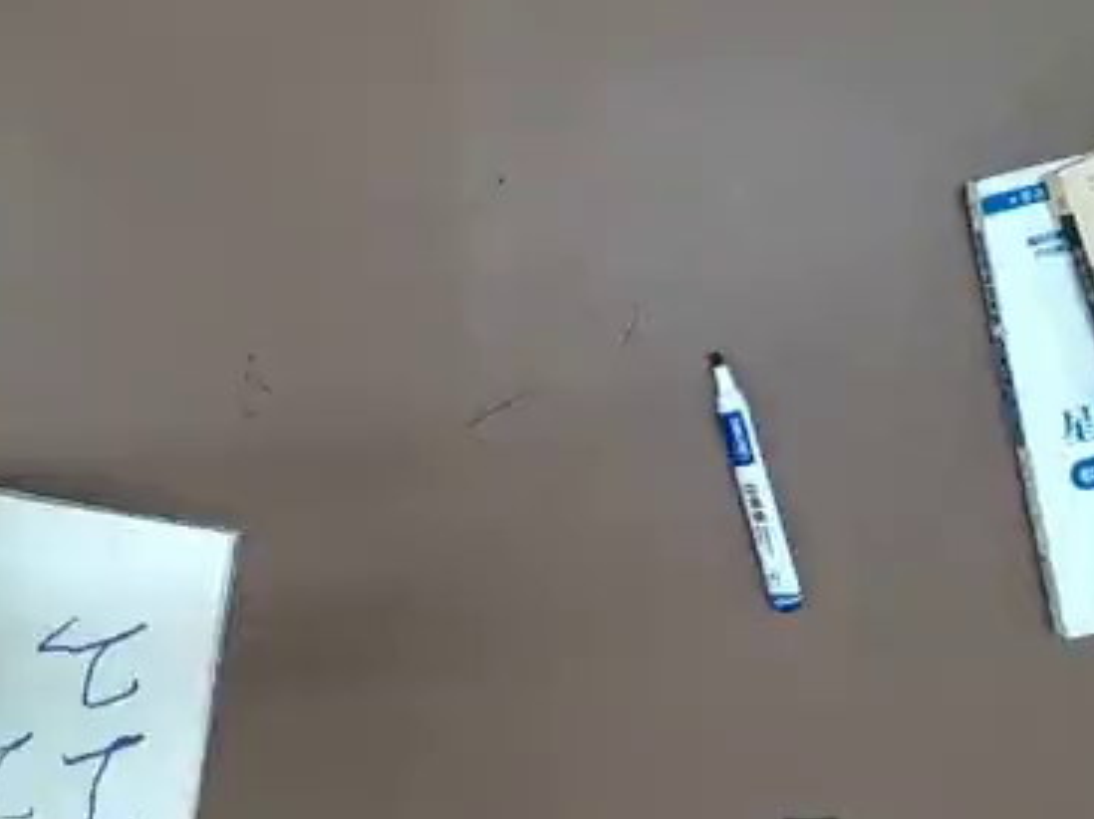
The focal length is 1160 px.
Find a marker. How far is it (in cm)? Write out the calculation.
Position in the image: (733, 410)
Opposite edges: (717, 353), (789, 612)
Size in pixels = √((789 − 717)² + (612 − 353)²) = 269 px
Physical size ≈ 13.7 cm
Depth = focal length × physical size / size in pixels = 1160 × 13.7 / 269 = 59.1 cm
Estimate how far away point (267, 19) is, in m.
0.57
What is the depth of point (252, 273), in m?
0.58
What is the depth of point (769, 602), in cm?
60.0
